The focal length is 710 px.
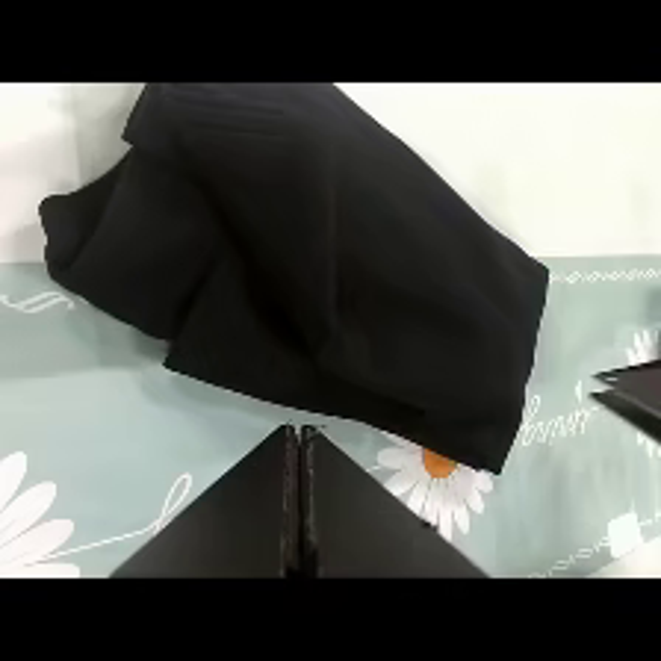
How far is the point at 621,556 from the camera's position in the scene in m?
0.606

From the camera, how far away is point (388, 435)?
1.480 feet

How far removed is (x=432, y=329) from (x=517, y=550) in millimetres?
198

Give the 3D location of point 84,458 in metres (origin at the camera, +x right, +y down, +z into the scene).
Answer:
(-0.103, 0.054, 0.327)

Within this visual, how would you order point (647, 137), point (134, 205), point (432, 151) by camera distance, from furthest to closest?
1. point (647, 137)
2. point (432, 151)
3. point (134, 205)

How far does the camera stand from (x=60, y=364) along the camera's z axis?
32.5 centimetres

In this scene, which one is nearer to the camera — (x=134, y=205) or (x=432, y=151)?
(x=134, y=205)

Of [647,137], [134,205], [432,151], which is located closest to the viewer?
[134,205]

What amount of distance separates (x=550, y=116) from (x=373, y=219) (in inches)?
11.37

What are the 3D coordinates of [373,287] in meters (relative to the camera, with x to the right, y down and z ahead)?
(0.038, -0.032, 0.412)

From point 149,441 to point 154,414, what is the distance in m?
0.013

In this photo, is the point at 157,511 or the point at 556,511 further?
the point at 556,511

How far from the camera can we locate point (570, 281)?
1.972ft

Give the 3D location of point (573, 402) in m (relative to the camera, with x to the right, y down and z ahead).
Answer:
(0.219, 0.050, 0.585)

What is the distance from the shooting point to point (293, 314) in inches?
15.37

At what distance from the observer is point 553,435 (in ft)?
1.847

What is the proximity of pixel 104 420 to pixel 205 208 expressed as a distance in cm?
11.7

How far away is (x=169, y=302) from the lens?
359mm

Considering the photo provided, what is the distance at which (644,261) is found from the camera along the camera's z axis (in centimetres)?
68.4

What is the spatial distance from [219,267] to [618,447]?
0.426 meters

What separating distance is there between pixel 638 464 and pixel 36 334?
541 mm

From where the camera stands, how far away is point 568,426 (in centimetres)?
57.7

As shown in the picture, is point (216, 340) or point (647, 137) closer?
point (216, 340)
